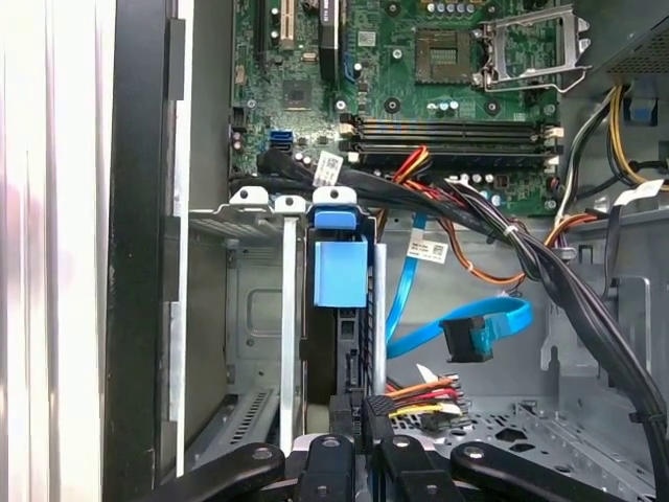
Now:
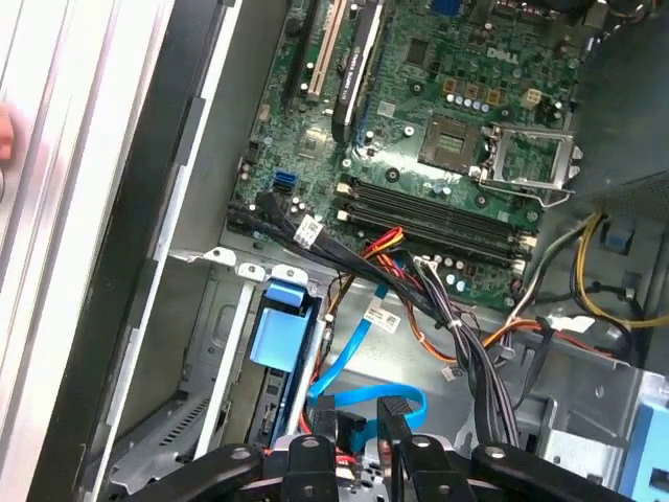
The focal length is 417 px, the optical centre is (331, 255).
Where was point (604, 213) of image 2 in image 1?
[625, 83]
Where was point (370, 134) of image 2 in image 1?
[358, 66]
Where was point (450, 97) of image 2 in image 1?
[430, 7]
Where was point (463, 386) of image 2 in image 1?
hidden
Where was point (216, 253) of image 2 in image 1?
[244, 194]
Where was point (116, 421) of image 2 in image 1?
[181, 416]
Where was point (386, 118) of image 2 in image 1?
[369, 48]
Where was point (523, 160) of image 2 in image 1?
[523, 54]
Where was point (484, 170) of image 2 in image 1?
[486, 75]
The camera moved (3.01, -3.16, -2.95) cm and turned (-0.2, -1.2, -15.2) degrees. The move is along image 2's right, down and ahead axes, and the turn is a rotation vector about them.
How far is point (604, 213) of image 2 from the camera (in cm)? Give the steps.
In image 1: (625, 83)
Lens distortion: small
Without the rotation = (625, 83) rotated by (0.2, 1.2, 15.2) degrees = (674, 164)
Parallax in x = 674 − 604 = 70 px
Pixels from centre = 674 − 331 = 343 px
Depth = (focal length × move right − pixels from centre × move ahead) / parallax = (417 × 3.01 − 343 × (-2.95)) / 70 = (1255.17 − (-1011.85)) / 70 = 2267.02 / 70 = 32.4 cm
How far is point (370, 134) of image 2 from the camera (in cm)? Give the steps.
In image 1: (358, 66)
Lens distortion: small
Without the rotation = (358, 66) rotated by (0.2, 1.2, 15.2) degrees = (416, 79)
Parallax in y = 79 − 134 = -55 px
Pixels from centre = 79 − 255 = -176 px
Depth = (focal length × move down − pixels from centre × move ahead) / parallax = (417 × (-3.16) − (-176) × (-2.95)) / (-55) = (-1317.72 − 519.2) / (-55) = -1836.92 / (-55) = 33.4 cm
